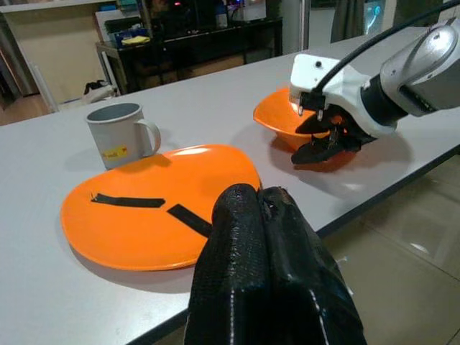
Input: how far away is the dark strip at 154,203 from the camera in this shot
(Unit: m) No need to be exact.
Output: ~0.35 m.
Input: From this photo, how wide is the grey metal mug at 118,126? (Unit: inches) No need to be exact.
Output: ~3 in.
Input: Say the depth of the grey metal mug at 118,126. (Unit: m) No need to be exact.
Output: ~0.39 m.
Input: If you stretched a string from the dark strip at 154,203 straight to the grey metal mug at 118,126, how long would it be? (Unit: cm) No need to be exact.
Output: ~12 cm.
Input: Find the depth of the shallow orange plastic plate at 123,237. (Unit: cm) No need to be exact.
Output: ~30 cm.
